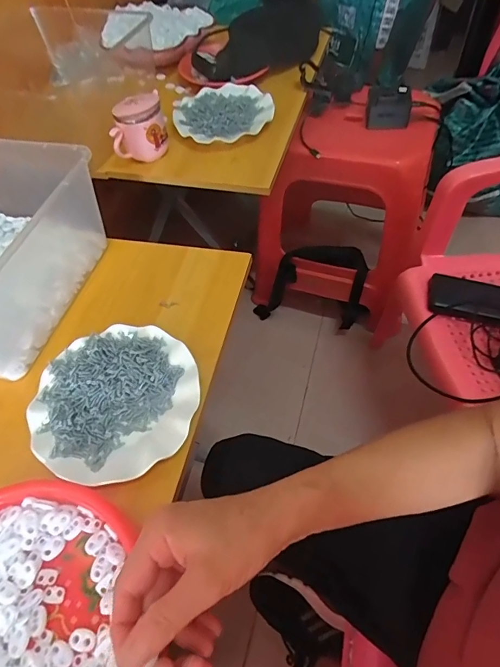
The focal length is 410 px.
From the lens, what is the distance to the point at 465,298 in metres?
0.685

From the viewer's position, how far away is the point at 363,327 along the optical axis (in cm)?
103.9

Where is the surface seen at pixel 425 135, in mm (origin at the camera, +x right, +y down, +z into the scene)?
(329, -371, 764)

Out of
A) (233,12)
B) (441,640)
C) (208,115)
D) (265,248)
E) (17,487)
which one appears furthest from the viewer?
(233,12)

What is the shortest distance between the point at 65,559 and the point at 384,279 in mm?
788

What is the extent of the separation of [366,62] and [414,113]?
421mm

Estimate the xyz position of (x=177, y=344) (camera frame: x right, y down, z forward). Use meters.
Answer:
(-0.085, 0.012, 0.478)

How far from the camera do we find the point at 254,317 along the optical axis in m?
1.118

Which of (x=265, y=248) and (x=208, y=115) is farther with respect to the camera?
(x=265, y=248)

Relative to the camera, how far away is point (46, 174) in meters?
0.552

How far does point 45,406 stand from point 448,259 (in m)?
0.693

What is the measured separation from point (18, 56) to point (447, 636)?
105.7 centimetres

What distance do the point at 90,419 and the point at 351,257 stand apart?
700 mm

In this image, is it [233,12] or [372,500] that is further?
[233,12]

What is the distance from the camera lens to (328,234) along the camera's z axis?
3.995ft

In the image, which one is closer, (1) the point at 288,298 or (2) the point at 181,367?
(2) the point at 181,367

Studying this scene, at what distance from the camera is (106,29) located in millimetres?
822

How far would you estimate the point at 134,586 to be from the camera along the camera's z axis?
0.259 m

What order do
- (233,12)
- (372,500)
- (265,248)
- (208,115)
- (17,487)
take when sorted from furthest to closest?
(233,12)
(265,248)
(208,115)
(17,487)
(372,500)

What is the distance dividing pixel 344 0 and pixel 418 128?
0.509 m

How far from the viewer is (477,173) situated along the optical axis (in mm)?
623

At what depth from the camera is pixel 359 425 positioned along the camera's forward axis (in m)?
0.883

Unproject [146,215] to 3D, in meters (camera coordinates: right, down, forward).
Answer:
(-0.253, -0.289, 0.996)
